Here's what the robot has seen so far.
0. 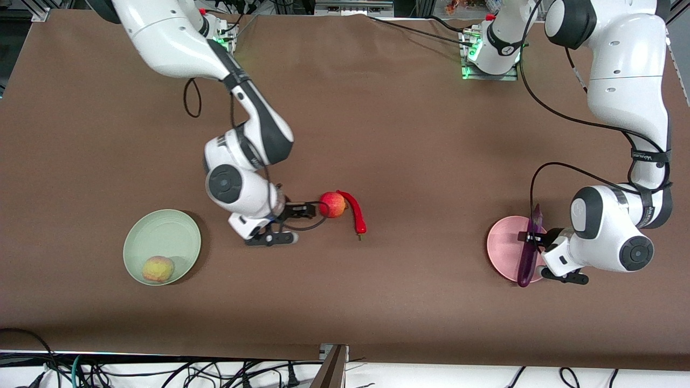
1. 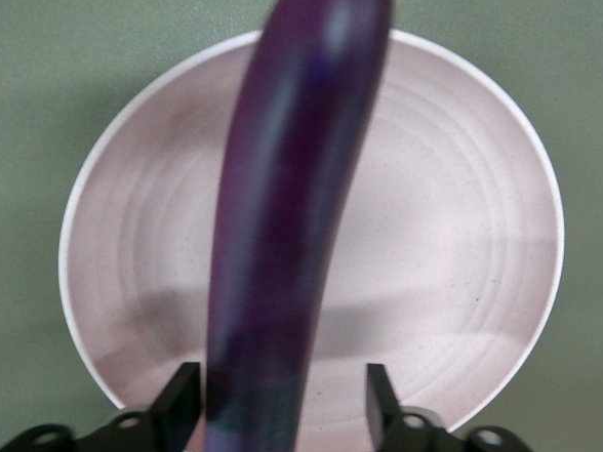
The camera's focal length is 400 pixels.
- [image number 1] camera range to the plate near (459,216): 16.7 cm.
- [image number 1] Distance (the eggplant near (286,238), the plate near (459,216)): 8.7 cm.
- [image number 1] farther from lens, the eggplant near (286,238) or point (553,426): Point (553,426).
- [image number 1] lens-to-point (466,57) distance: 15.6 cm.
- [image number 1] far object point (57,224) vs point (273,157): Point (57,224).
